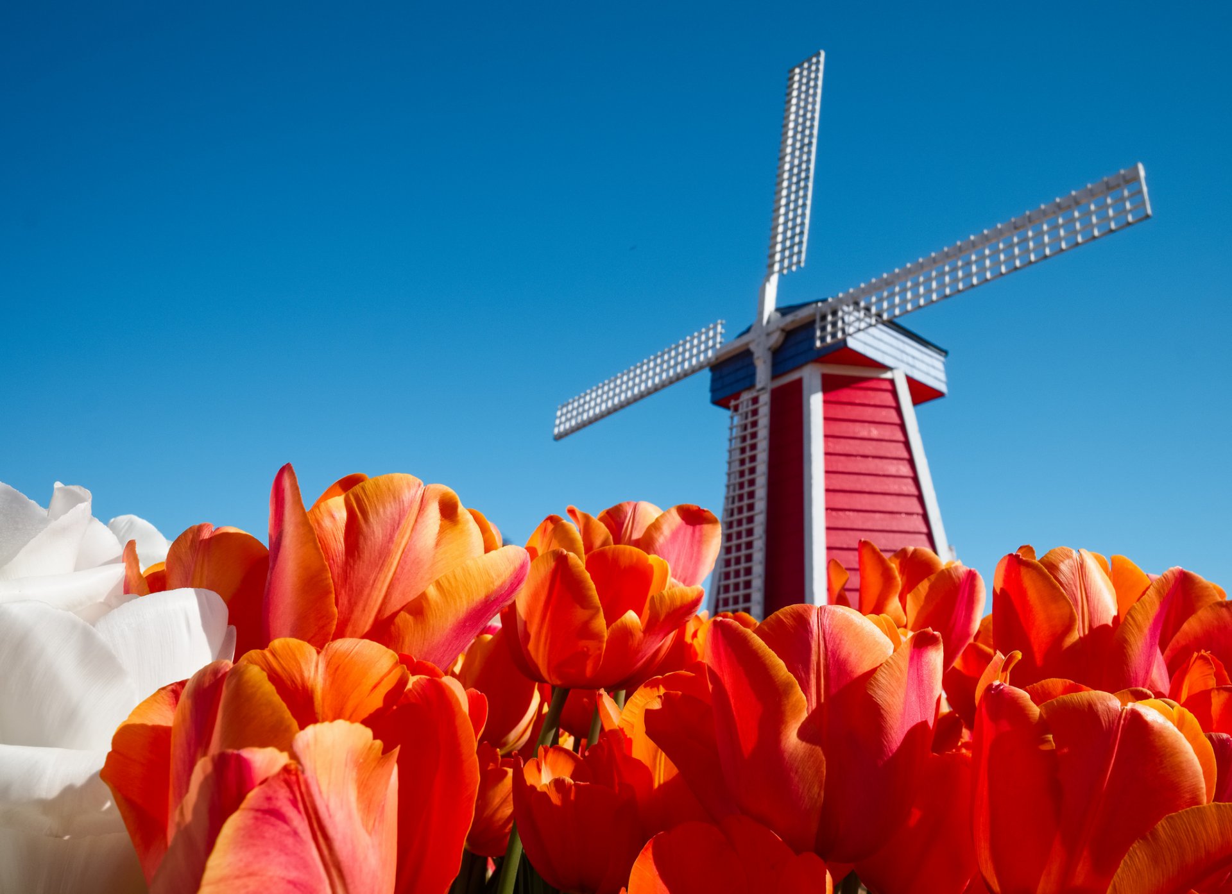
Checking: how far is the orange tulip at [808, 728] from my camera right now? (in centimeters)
The orange tulip at [808, 728] is at a depth of 32.3 centimeters.
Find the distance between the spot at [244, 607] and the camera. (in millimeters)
The range from the camera to the spot at [244, 607] is 351 millimeters.
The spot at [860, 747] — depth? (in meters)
Relative to the camera, the spot at [860, 747] sits at a depth of 0.322 meters.
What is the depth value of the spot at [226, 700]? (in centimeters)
From where the picture was taken, the spot at [226, 700] is about 25.2 centimeters away.
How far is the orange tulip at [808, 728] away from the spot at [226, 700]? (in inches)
Measured point to point, the orange tulip at [808, 728] and the spot at [226, 700] are 5.7 inches apart.
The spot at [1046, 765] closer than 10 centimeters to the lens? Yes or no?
No
